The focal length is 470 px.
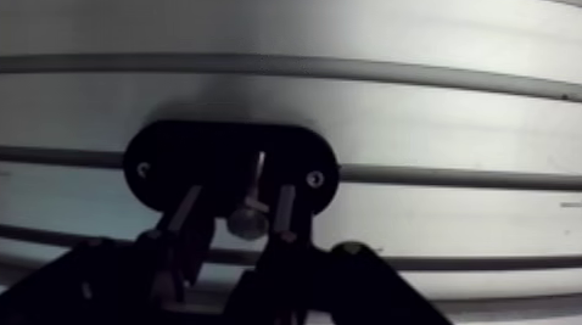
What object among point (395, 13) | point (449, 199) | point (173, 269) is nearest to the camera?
point (173, 269)

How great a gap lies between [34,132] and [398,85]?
0.624 ft

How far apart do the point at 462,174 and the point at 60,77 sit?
212 millimetres

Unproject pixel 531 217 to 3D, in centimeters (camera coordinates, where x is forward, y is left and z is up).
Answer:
(22.8, -13.0, -3.0)

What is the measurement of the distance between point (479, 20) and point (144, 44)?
0.16 metres

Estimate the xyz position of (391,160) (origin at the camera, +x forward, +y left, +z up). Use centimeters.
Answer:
(22.2, -4.8, 0.1)

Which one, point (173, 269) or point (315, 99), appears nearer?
point (173, 269)

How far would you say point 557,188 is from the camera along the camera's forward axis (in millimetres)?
226

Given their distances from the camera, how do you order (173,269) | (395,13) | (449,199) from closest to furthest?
(173,269) → (395,13) → (449,199)

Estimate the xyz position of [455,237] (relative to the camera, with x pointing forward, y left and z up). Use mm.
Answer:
(233, -87, -40)

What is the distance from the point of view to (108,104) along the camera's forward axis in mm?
219

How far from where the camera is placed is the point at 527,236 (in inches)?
9.12

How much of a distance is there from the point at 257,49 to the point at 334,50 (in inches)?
1.36

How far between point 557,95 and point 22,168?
0.961 feet

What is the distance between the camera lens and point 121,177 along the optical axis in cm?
23.0

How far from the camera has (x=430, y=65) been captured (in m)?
0.21

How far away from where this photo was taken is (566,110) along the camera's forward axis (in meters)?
0.21

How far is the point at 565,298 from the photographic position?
0.24 meters

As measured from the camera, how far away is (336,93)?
0.21 metres

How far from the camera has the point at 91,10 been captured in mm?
204

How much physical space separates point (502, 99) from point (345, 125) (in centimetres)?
7.9

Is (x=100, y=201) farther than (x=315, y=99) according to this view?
Yes

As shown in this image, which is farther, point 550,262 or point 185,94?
point 550,262
